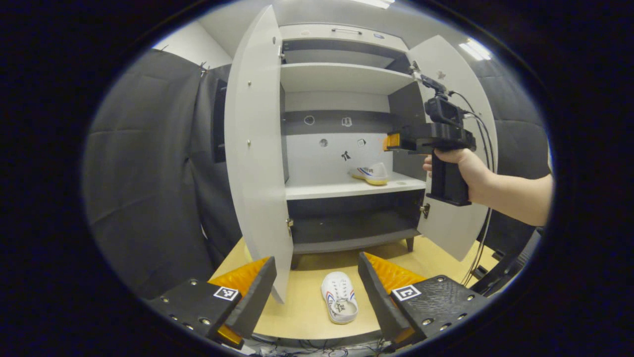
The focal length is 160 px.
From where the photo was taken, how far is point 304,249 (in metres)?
0.494

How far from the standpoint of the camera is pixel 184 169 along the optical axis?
2.176ft

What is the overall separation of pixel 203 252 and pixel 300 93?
1.169 meters

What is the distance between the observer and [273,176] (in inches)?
13.42

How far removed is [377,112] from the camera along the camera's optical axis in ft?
2.228

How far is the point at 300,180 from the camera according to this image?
65.7 cm

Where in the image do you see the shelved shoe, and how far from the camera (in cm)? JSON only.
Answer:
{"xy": [370, 173], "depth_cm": 50.0}

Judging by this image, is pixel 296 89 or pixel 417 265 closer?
pixel 417 265

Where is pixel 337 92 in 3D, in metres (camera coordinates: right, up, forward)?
(0.097, 0.481, 0.642)

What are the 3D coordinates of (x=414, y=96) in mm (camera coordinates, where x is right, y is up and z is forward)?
(390, 383, 453)

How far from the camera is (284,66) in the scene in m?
0.390

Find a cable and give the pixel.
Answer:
(483, 238)

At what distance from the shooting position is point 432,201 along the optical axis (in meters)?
0.449

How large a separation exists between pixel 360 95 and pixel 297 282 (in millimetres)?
952

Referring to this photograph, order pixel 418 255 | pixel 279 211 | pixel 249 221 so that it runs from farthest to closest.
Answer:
pixel 418 255, pixel 279 211, pixel 249 221

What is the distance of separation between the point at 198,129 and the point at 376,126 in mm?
957

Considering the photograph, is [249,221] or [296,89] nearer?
[249,221]

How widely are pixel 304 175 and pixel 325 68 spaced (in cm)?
52.0

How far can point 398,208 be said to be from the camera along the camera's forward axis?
69.3 centimetres
